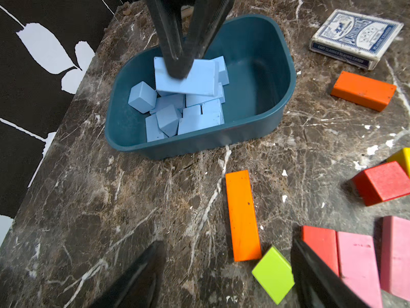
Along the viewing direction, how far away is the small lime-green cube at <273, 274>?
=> Estimated at 0.154 m.
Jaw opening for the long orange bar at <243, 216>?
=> 0.030 m or so.
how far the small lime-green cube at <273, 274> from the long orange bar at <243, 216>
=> Best guess: 0.056 m.
